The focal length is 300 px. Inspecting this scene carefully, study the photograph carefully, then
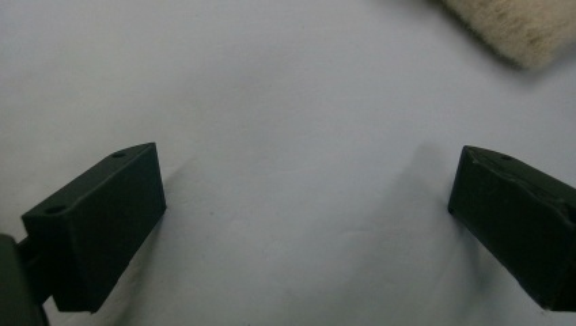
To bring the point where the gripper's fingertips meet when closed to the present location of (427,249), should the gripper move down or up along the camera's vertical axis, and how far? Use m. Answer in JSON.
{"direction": "down", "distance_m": 0.025}

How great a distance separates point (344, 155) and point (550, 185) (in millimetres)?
57

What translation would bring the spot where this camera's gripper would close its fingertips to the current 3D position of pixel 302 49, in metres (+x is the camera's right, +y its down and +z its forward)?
(-0.004, -0.050, 0.014)

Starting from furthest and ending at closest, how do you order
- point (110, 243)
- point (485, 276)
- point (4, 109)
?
point (4, 109) → point (485, 276) → point (110, 243)

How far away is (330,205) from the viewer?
3.87 inches

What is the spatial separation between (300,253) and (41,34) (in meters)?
0.142

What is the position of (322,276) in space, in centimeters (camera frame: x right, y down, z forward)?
(1.0, 3.4, 8.9)

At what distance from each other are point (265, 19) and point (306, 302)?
116mm

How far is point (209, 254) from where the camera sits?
0.300 ft

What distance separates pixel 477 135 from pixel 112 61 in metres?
0.148

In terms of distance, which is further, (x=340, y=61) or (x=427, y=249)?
(x=340, y=61)

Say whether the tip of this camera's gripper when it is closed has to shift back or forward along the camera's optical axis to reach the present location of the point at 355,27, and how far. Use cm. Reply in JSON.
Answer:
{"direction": "forward", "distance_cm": 2.0}

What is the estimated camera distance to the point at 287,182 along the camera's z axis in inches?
3.99

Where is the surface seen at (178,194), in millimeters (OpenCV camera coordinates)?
(-37, 11, 99)

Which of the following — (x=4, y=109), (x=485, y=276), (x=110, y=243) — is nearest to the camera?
(x=110, y=243)

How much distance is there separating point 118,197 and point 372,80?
9.9 cm

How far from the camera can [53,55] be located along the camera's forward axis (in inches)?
4.78

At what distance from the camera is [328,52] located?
12.5 centimetres

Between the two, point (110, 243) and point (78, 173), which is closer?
point (110, 243)

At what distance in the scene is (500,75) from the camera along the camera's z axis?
12.3 cm

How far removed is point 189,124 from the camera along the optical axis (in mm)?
110

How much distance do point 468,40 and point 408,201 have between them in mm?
85

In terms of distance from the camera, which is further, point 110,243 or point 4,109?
point 4,109

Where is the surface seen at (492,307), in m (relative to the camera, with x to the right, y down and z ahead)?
(0.060, 0.043, 0.086)

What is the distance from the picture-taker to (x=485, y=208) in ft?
0.236

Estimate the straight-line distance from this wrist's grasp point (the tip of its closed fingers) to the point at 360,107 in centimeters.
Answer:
3.0

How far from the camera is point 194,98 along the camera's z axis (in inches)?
4.50
